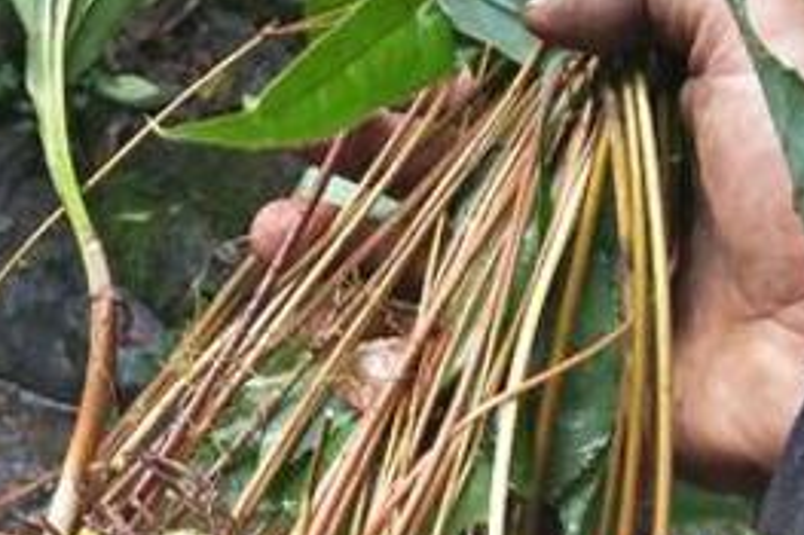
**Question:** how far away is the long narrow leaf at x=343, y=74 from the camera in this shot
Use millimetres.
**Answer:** 709

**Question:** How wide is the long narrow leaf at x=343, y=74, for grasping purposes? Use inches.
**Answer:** 0.8

